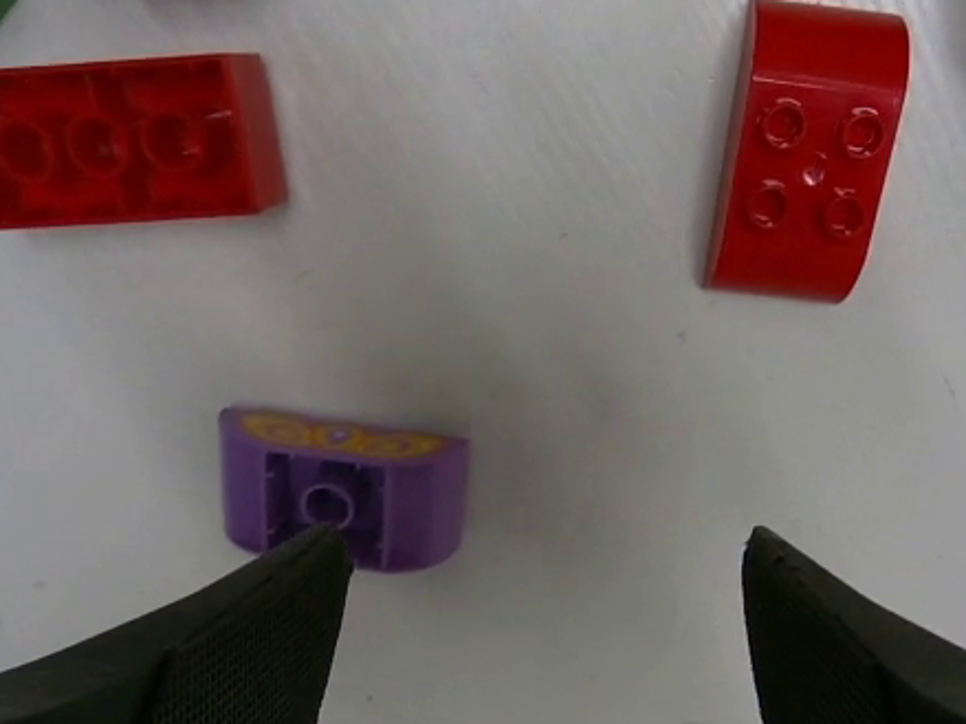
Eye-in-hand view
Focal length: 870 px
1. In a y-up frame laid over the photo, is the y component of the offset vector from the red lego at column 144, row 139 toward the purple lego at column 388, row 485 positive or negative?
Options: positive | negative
negative
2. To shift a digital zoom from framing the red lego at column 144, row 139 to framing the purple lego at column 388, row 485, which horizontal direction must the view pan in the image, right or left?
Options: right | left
right
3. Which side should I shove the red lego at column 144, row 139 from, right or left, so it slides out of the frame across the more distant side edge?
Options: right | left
left
